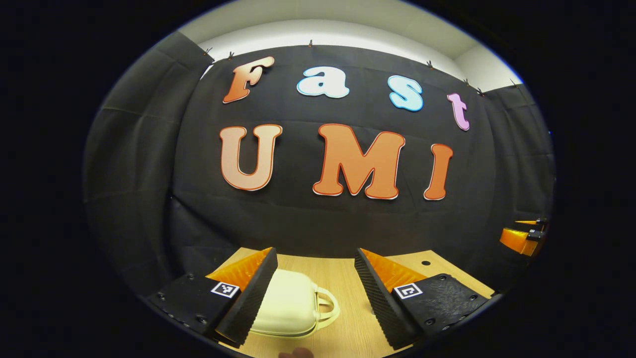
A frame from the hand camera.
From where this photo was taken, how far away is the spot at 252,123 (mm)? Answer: I'd say 569 millimetres.
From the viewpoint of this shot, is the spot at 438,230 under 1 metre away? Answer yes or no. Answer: Yes
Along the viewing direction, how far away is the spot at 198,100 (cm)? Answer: About 54.5 centimetres.
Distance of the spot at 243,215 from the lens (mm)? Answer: About 644 millimetres.
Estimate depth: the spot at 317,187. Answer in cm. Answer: The spot at 317,187 sits about 60.2 centimetres away.
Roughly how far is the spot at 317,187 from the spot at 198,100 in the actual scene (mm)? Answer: Around 802 millimetres.
